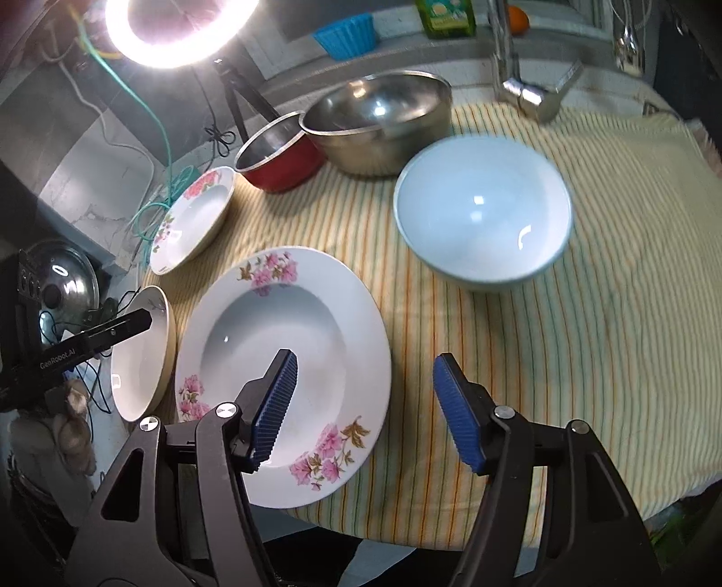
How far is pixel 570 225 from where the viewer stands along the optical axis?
0.386 ft

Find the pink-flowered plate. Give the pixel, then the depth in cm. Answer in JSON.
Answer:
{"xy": [289, 325], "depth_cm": 21.5}

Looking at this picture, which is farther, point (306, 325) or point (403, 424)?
point (306, 325)

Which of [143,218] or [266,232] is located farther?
[143,218]

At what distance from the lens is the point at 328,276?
19.5 centimetres

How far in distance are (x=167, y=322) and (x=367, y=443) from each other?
23.7 cm

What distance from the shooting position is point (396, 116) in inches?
9.87

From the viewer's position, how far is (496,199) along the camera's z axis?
0.169 m

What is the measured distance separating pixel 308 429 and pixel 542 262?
174 mm

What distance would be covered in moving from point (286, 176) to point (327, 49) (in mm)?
300

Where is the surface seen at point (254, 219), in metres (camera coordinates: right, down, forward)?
(-0.123, -0.076, 0.295)

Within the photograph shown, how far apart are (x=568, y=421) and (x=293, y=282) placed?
218mm

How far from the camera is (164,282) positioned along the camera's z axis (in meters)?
0.331

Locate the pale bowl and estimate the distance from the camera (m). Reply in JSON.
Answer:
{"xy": [483, 225], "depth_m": 0.174}

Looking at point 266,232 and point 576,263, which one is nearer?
point 576,263

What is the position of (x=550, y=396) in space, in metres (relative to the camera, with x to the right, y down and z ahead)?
(0.116, 0.068, 0.134)

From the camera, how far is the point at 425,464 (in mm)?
144

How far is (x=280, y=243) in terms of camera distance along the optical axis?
0.860 feet

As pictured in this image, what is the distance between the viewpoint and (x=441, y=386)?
0.335ft
